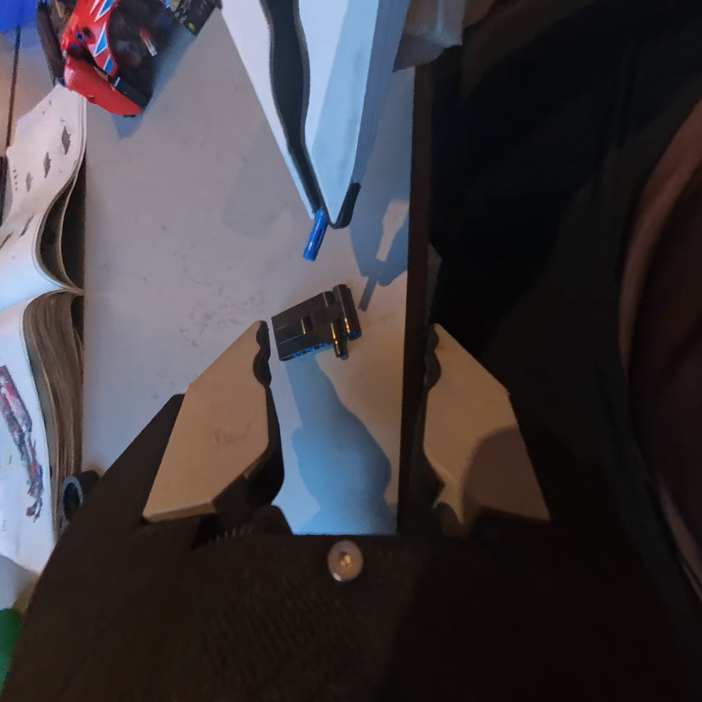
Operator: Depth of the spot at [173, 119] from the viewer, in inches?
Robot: Looks like 9.0 in.
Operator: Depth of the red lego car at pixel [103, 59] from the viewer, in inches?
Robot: Looks like 8.4 in.
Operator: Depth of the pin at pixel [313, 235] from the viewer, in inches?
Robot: Looks like 4.2 in.
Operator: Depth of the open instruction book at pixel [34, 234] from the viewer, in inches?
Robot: Looks like 10.3 in.
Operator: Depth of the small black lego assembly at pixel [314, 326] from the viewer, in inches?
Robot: Looks like 5.8 in.
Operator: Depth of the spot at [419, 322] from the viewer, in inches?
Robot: Looks like 5.4 in.
